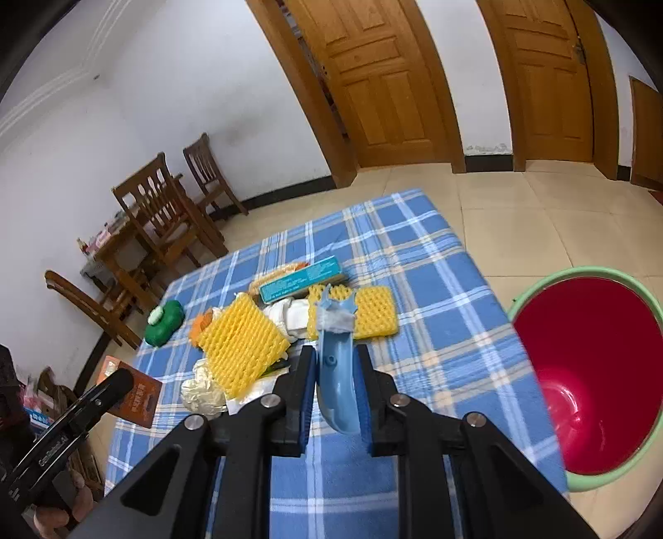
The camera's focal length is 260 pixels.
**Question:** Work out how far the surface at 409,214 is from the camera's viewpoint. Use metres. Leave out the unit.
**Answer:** 0.341

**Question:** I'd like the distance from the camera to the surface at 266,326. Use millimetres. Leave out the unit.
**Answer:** 225

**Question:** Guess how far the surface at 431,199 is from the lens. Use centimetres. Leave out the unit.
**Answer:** 134.7

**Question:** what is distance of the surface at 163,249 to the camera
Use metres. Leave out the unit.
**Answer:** 1.281

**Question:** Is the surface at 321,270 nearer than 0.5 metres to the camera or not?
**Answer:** yes

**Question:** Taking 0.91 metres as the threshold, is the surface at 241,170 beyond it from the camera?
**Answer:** yes

